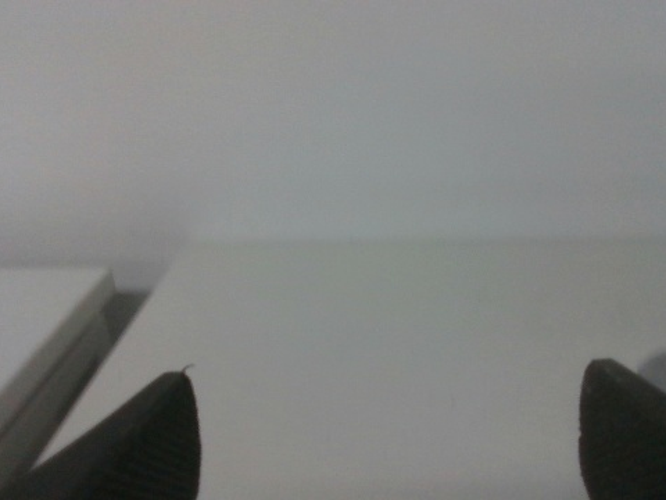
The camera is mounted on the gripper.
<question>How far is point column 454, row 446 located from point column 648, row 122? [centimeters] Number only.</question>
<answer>38.3</answer>
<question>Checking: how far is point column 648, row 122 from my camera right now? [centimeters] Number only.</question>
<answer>57.5</answer>
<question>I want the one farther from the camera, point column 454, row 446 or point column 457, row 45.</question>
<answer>point column 457, row 45</answer>
